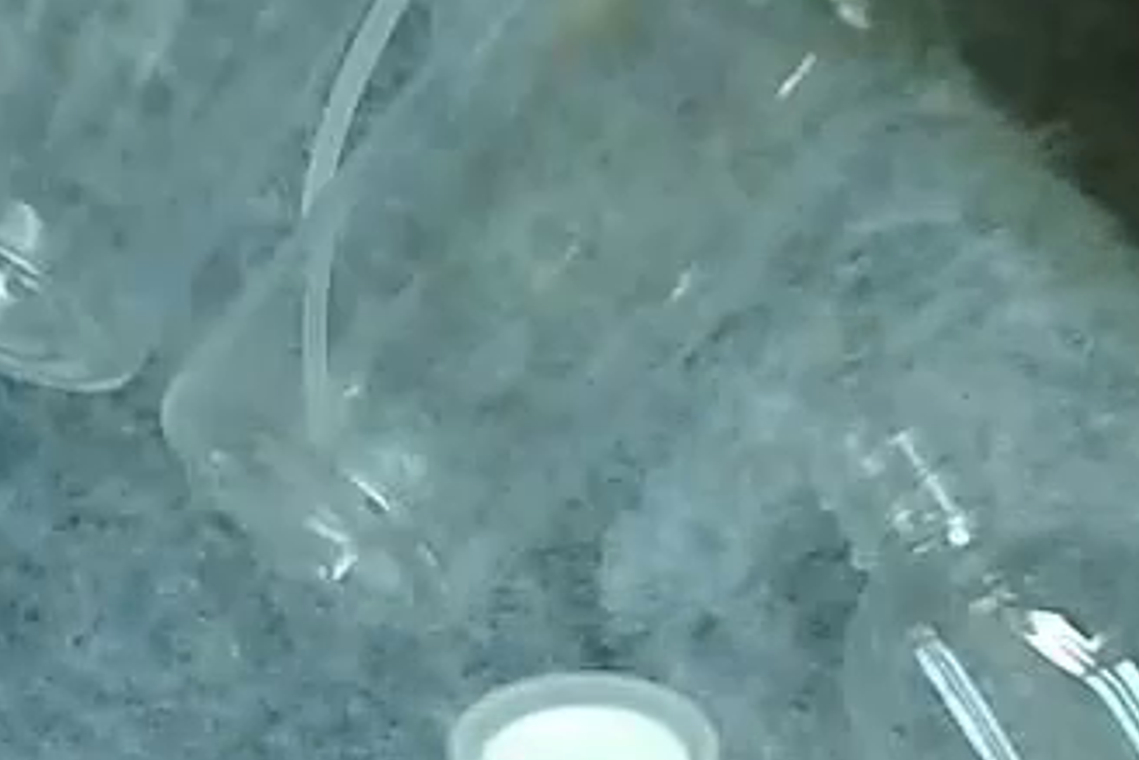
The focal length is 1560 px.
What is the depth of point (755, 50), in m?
0.193
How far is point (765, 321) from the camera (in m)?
0.199
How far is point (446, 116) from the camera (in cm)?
19.5
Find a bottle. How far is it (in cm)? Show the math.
Position in the image: (571, 196)
Edge pixels: (475, 48), (743, 280)
Apparent size = sqrt((743 - 475)^2 + (280 - 48)^2) = 354 px
Real size: about 4.3 cm
Distance = focal length * real size / apparent size = 1560 * 4.3 / 354 = 18.9 cm
